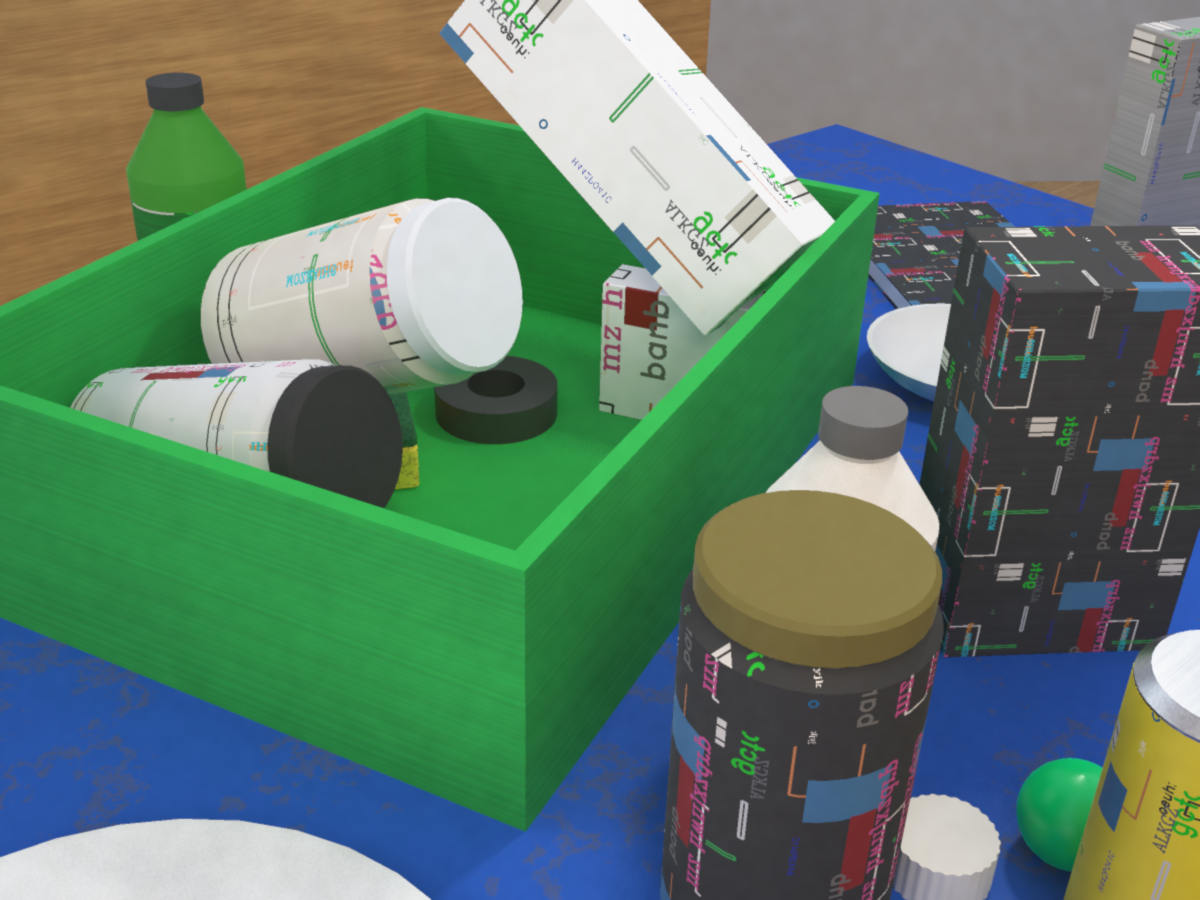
Tell me by how much the box at <1066, 438> is farther from the camera than the jar at <799, 700>. Measure in mm.
Answer:
164
Tell me by how much the point at <383, 198> is farther from the camera than the cap at <946, 851>. Measure in mm.
Answer:
358
Tell me by how much the point at <1004, 549> is farther from the camera than the point at <870, 882>. Measure in mm.
Answer:
142
